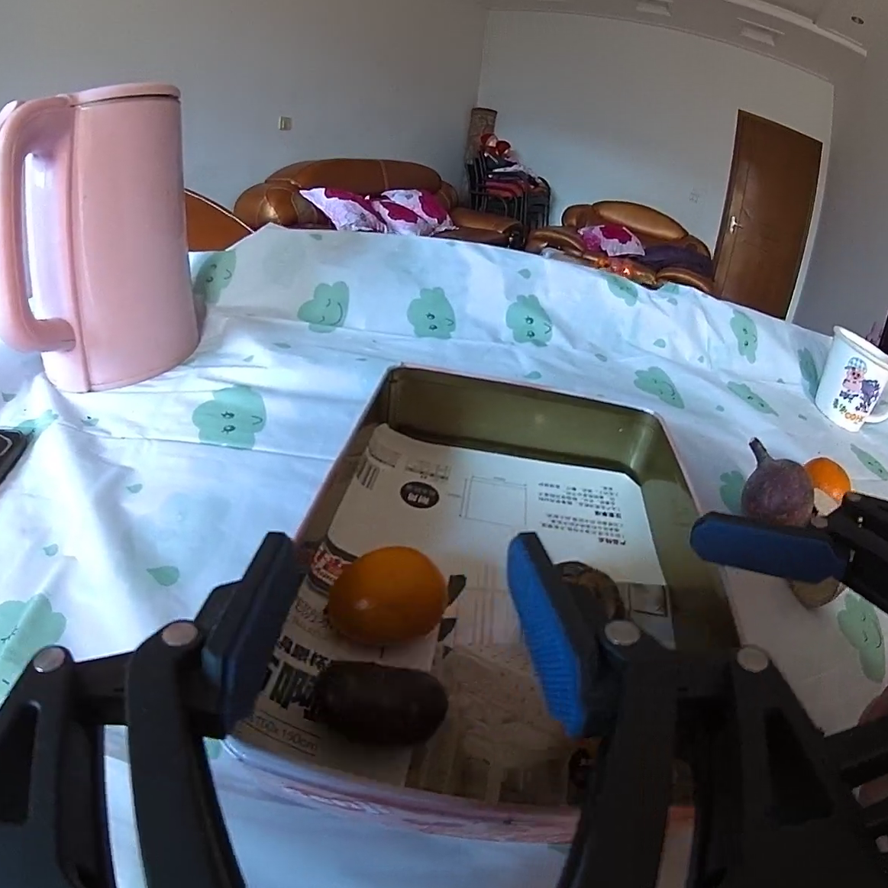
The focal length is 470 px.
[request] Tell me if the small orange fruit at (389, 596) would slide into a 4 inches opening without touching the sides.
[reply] Yes.
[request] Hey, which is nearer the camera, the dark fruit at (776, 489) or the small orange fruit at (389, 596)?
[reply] small orange fruit
